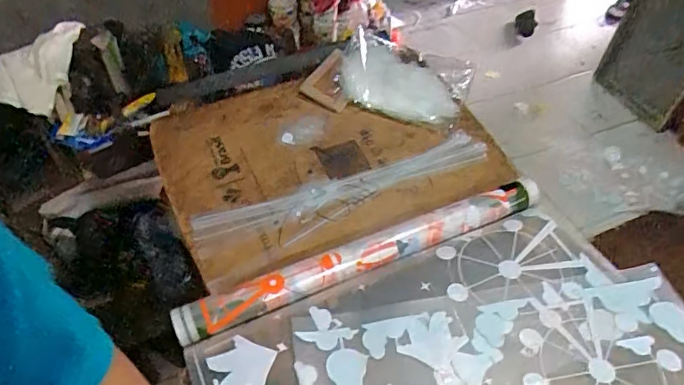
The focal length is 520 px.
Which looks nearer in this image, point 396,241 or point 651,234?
point 396,241

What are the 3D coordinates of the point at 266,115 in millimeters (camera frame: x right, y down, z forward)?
(-145, -149, 1003)

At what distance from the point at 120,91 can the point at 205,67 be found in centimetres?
18.2

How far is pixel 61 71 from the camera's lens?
1.034m

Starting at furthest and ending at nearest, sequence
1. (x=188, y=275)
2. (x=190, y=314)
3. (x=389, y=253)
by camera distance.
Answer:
(x=188, y=275) → (x=389, y=253) → (x=190, y=314)

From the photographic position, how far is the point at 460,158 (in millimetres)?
936

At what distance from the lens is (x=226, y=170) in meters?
0.896

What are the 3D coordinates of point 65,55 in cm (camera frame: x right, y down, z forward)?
(-55.3, -27.4, 103.8)

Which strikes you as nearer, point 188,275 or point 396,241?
point 396,241

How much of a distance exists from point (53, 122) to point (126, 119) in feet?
0.445

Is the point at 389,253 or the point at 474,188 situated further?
the point at 474,188

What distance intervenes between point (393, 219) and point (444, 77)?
0.341 meters

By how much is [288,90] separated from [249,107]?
96 millimetres

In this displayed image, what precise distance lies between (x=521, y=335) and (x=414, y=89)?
0.490 metres

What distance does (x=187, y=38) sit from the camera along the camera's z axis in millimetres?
1113

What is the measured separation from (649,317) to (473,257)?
23.7 centimetres

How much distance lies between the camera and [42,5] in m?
1.135

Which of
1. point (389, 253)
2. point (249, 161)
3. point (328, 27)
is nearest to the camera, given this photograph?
point (389, 253)

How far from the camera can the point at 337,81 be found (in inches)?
39.90

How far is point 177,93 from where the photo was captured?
1138 mm

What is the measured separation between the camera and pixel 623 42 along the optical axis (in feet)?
6.839

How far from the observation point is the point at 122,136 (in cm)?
106.8

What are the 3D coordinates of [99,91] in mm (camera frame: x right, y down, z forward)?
(-501, -208, 1073)
